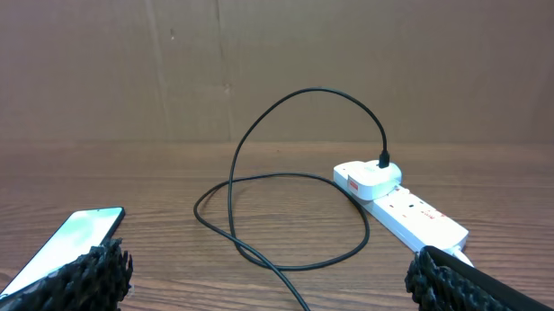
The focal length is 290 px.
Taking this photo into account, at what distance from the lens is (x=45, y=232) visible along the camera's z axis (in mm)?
396

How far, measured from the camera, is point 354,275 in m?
0.309

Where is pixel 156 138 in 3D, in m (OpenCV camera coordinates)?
(-0.281, -0.039, 0.675)

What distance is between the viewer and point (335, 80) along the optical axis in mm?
576

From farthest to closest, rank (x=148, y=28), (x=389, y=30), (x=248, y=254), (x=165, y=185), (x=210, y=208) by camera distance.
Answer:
(x=148, y=28), (x=389, y=30), (x=165, y=185), (x=210, y=208), (x=248, y=254)

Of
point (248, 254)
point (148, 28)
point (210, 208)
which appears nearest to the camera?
point (248, 254)

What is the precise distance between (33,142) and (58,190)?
0.318m

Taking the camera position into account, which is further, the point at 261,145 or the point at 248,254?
the point at 261,145

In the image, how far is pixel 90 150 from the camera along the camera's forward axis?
0.643 meters

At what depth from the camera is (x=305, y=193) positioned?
1.485ft

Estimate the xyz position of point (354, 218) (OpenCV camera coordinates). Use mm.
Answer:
(104, 85, 393)

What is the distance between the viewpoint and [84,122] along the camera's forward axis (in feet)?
2.222

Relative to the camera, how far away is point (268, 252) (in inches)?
13.61

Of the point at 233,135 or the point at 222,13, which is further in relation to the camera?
the point at 233,135

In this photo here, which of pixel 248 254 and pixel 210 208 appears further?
pixel 210 208

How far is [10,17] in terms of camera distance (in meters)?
0.592

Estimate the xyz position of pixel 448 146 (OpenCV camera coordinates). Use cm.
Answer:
(34.1, -1.7, 57.9)

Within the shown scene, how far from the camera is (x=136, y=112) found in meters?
0.653

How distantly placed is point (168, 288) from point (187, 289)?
0.021m

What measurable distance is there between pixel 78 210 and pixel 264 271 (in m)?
0.314

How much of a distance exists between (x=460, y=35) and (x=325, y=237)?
44.3 centimetres

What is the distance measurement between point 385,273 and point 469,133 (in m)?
0.429

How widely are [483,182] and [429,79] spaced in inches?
8.40
